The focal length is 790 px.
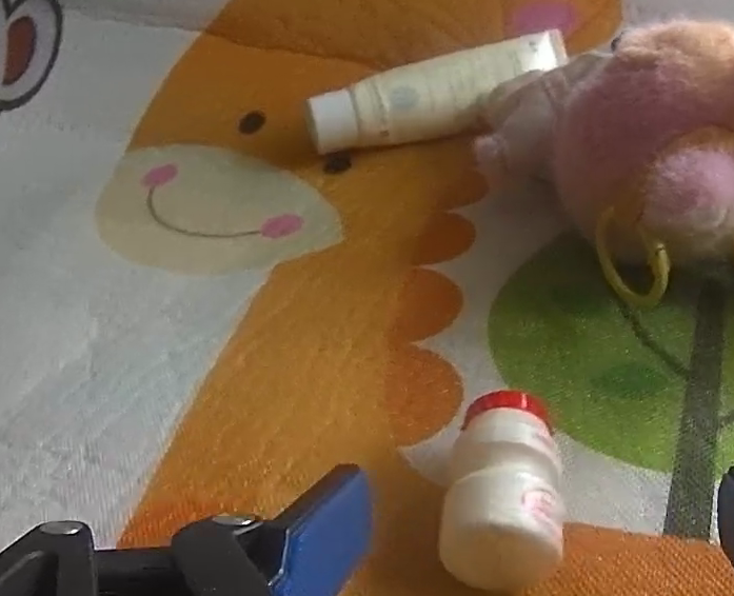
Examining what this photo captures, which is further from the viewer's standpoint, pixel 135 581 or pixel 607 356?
pixel 607 356

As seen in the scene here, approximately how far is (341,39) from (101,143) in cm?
13.9

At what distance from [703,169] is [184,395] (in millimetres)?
164

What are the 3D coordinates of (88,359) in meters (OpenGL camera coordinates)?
(-0.098, -0.021, -0.265)

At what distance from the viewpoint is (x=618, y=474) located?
18.7 centimetres

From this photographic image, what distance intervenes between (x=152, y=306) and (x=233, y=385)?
0.221ft

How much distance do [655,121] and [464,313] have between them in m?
0.085

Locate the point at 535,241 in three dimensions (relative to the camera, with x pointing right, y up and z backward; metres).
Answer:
(0.060, 0.020, -0.280)

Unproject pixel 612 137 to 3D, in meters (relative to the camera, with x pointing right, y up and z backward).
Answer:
(0.071, 0.047, -0.220)

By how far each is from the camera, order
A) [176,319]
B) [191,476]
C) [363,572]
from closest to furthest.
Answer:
1. [363,572]
2. [191,476]
3. [176,319]

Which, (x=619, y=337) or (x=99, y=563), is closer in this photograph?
(x=99, y=563)

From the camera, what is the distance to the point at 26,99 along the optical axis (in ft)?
1.349

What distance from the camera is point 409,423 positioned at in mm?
211

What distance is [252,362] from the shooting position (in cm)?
24.4

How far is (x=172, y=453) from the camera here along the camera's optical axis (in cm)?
21.5

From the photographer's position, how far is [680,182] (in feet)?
0.624

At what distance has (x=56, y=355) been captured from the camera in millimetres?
272

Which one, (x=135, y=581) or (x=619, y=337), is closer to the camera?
(x=135, y=581)

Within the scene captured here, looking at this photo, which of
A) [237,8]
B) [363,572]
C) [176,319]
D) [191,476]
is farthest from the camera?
[237,8]

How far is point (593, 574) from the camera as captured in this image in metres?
0.164

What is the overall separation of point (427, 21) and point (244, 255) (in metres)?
0.161

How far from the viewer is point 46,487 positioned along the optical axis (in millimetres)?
215

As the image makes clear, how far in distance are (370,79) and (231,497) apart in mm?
220
